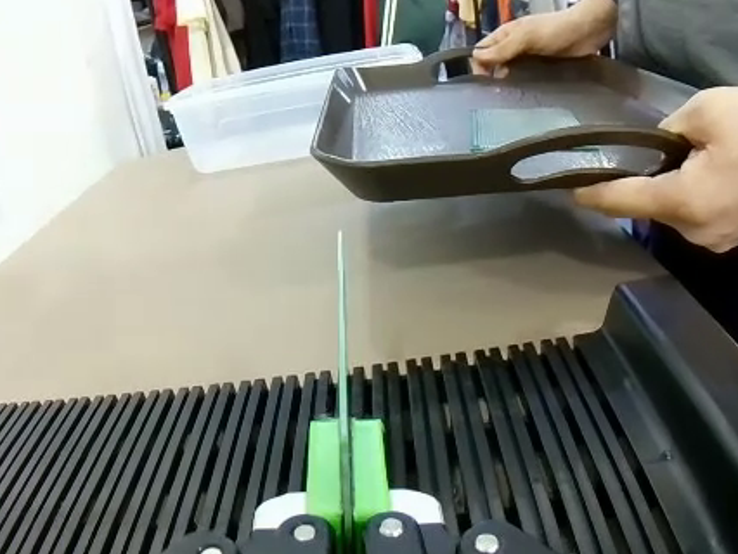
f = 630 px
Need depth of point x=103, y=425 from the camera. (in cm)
27 cm
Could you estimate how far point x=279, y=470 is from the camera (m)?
0.23 m
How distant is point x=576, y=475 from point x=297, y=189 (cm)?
48 cm
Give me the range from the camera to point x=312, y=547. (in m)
0.11 m
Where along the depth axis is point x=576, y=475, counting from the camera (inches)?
8 in
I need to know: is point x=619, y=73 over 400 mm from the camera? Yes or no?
Yes
